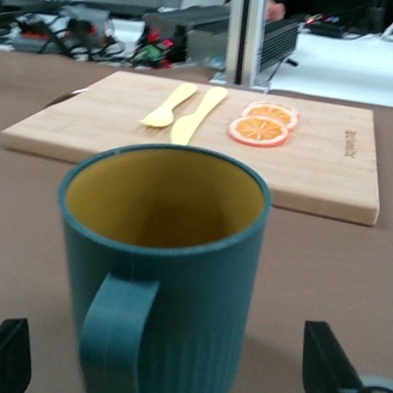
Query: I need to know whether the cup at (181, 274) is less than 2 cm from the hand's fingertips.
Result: no
